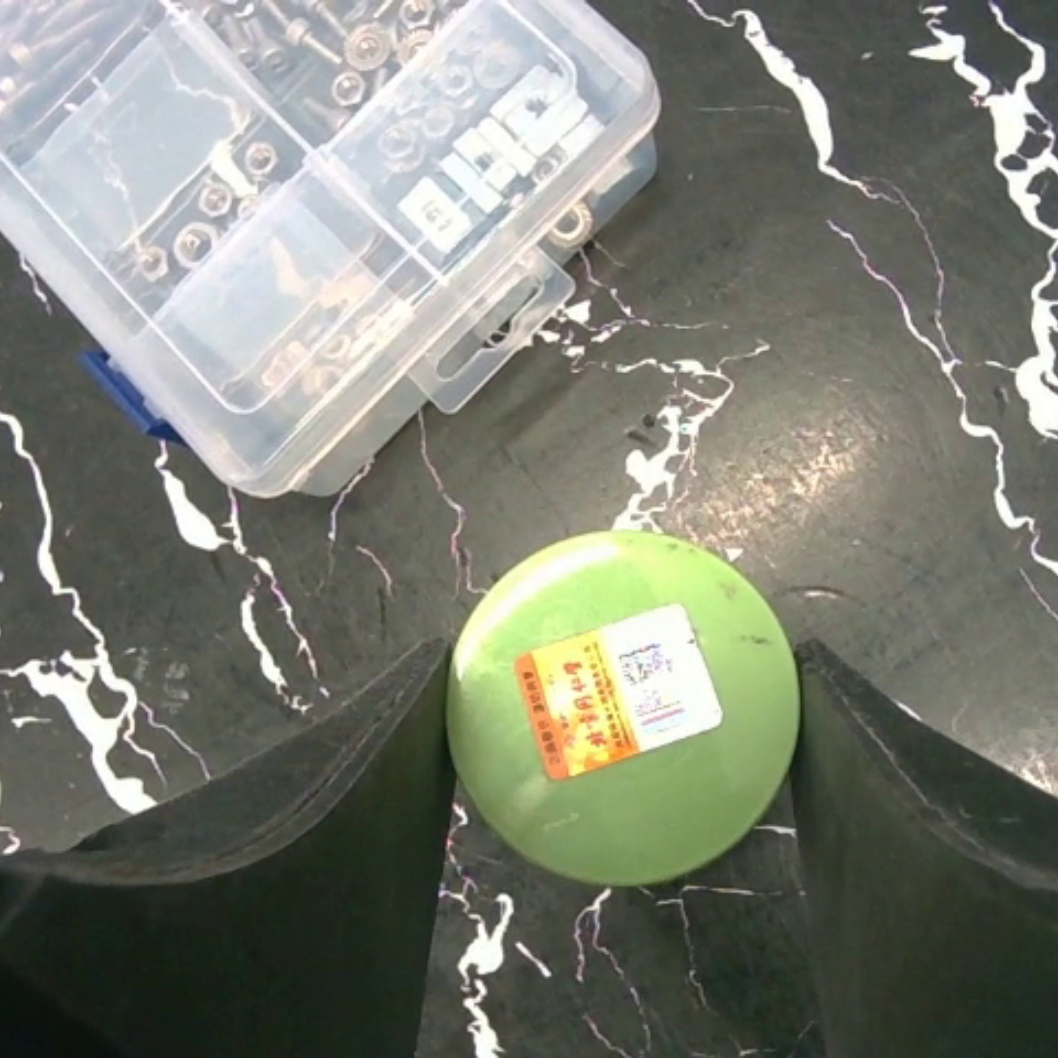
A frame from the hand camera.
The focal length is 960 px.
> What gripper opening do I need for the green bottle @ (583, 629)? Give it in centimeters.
4.8 centimeters
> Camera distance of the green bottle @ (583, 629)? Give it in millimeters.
134 millimeters
